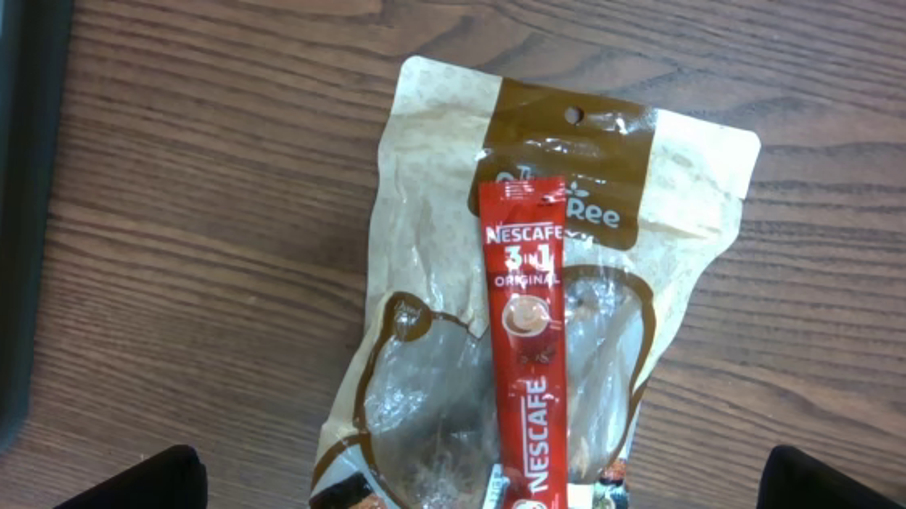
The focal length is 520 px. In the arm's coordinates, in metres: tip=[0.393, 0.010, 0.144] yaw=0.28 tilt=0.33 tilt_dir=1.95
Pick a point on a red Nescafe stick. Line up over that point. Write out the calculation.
Red Nescafe stick: at (520, 203)
Spot straight below the gripper: (481, 335)
Error right in the picture ≈ 0.014 m
Error up in the picture ≈ 0.052 m
Picture right, in the arm's axes = (cos(yaw), sin(yaw)) = (cos(0.28), sin(0.28)) = (0.961, 0.276)
Picture up, in the arm's axes = (-sin(yaw), cos(yaw)) = (-0.276, 0.961)
Move = error right · picture right + error up · picture up = 0.014 · (0.961, 0.276) + 0.052 · (-0.276, 0.961) = (-0.001, 0.054) m
Goal = tip + move = (0.393, 0.010) + (-0.001, 0.054) = (0.392, 0.064) m
Distance to move = √((-0.001)² + 0.054²) = 0.054 m
Lined up before moving (within 0.02 m)? 0.054 ≥ 0.02, so no
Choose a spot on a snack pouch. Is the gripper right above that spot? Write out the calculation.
Snack pouch: at (652, 166)
Spot straight below the gripper: (481, 335)
Error right in the picture ≈ 0.069 m
Error up in the picture ≈ 0.070 m
Picture right, in the arm's axes = (cos(yaw), sin(yaw)) = (cos(0.28), sin(0.28)) = (0.961, 0.276)
Picture up, in the arm's axes = (-sin(yaw), cos(yaw)) = (-0.276, 0.961)
Move = error right · picture right + error up · picture up = 0.069 · (0.961, 0.276) + 0.070 · (-0.276, 0.961) = (0.047, 0.086) m
Goal = tip + move = (0.393, 0.010) + (0.047, 0.086) = (0.440, 0.096) m
Distance to move = √(0.047² + 0.086²) = 0.098 m
Lined up (within 0.02 m)? 0.098 ≥ 0.02, so no
